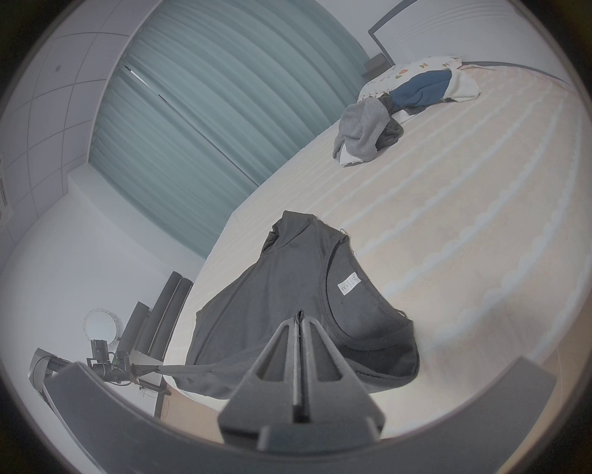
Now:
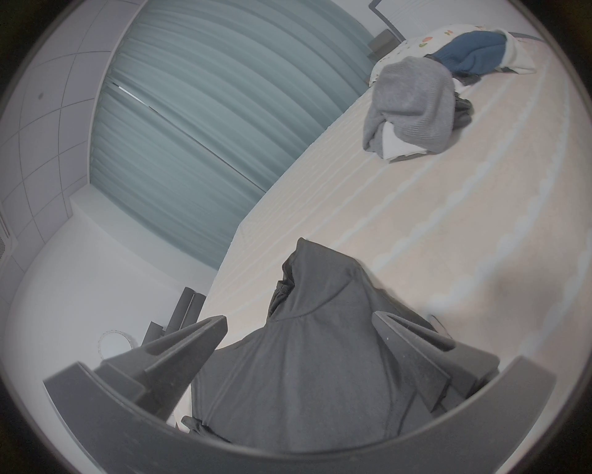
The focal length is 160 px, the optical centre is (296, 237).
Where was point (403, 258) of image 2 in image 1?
[335, 211]
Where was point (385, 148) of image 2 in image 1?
[341, 158]
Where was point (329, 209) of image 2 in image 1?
[305, 194]
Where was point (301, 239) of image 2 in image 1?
[285, 211]
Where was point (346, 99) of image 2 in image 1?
[335, 111]
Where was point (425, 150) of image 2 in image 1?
[361, 160]
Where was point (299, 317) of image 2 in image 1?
[281, 248]
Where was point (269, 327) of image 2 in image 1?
[261, 259]
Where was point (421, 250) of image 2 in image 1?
[343, 207]
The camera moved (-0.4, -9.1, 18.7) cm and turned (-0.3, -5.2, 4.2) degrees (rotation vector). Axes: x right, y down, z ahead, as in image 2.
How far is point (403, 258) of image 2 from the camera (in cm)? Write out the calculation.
Match in image 1: (335, 211)
Lens distortion: too large to triangulate
Estimated depth: about 15.7 cm
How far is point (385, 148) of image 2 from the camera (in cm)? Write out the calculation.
Match in image 1: (341, 158)
Lens distortion: too large to triangulate
Estimated depth: about 24.2 cm
